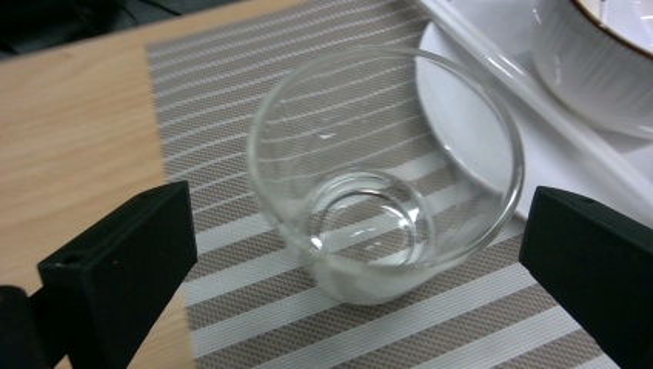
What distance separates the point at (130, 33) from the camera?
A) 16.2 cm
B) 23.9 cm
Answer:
B) 23.9 cm
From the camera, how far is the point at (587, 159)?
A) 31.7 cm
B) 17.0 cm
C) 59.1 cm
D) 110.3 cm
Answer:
B) 17.0 cm
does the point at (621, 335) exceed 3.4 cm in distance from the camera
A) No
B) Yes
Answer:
B) Yes
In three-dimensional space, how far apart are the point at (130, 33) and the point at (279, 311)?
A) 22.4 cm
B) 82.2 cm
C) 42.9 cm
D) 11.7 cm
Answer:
A) 22.4 cm
